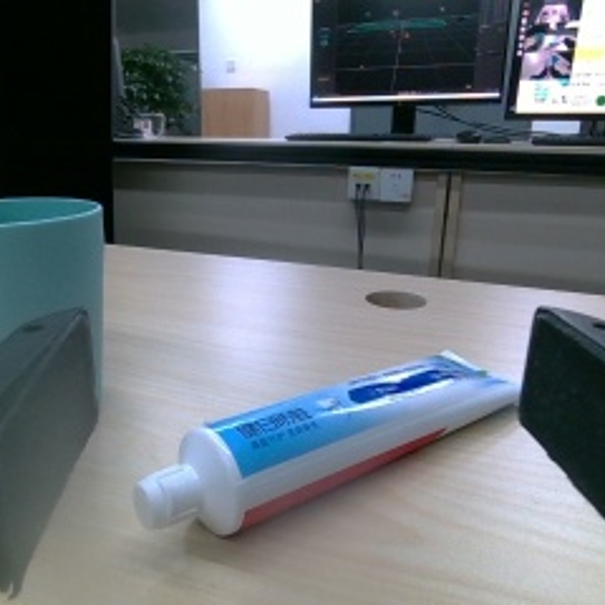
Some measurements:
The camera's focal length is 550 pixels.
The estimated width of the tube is 1.4 inches.
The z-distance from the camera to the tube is 7.3 inches.
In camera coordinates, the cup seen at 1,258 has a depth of 8.3 inches.
